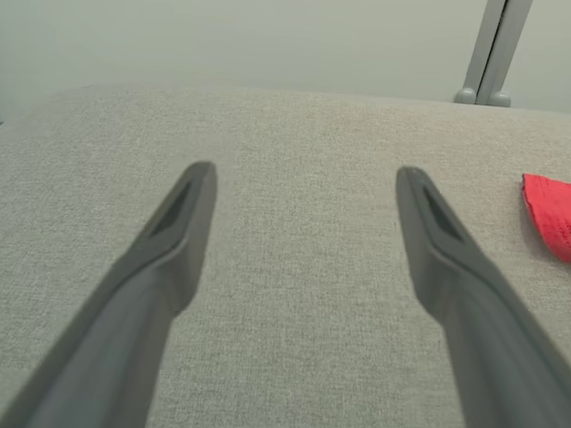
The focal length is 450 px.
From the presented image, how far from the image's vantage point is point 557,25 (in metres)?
0.738

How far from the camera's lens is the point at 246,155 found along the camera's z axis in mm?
384

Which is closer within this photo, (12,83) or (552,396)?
(552,396)

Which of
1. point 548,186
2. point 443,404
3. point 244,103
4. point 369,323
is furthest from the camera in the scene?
point 244,103

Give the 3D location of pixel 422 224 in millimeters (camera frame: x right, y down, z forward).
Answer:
(27, 2, 88)

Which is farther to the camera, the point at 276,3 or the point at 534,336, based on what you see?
the point at 276,3

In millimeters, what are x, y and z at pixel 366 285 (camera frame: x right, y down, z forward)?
(50, 43, 284)

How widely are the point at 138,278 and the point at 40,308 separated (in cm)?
22.9

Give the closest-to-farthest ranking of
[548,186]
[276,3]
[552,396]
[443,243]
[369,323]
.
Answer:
[552,396]
[443,243]
[369,323]
[548,186]
[276,3]

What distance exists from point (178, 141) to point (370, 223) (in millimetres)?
188

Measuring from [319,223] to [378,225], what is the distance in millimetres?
42

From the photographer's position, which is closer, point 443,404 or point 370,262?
point 443,404

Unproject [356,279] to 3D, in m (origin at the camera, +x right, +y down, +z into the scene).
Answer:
(0.045, 0.039, 0.288)

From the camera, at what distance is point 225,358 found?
0.249m

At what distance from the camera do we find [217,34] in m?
0.802

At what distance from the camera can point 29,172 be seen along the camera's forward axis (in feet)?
1.202

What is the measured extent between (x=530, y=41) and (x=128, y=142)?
72.8 cm

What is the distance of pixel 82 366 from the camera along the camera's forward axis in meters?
0.065

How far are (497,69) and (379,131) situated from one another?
1.727 feet

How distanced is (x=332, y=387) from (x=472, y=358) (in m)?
0.183

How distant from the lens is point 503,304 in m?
0.072

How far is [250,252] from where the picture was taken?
30.1 cm

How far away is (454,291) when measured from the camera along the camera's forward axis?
78 mm
